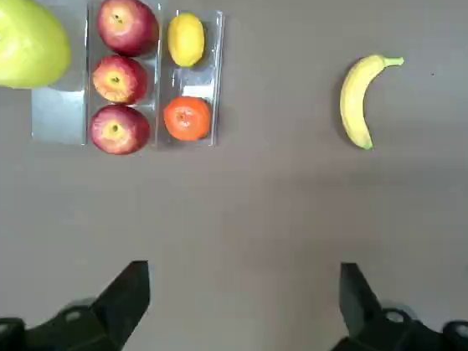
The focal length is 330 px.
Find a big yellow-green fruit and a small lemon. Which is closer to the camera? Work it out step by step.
Big yellow-green fruit: pixel (28, 38), depth ≈ 36.9 cm
Small lemon: pixel (185, 38), depth ≈ 51.0 cm
Comparison: 36.9 < 51.0
Closer to the camera: big yellow-green fruit
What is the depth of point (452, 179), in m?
0.62
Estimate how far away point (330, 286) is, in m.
0.66
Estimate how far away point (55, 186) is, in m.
0.62
